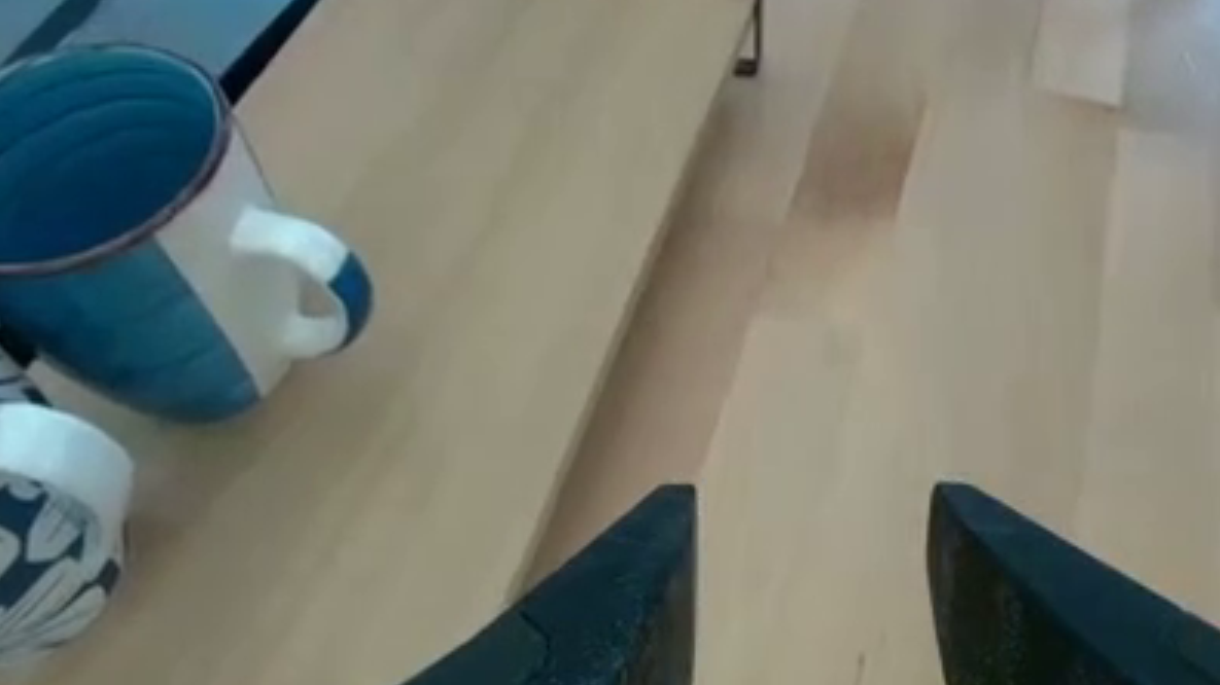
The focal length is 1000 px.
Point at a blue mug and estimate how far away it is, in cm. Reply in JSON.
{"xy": [78, 195], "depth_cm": 30.9}
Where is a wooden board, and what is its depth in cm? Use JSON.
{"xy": [477, 103], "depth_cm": 42.8}
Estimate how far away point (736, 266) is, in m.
0.439
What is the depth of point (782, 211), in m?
0.457
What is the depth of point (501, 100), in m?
0.430
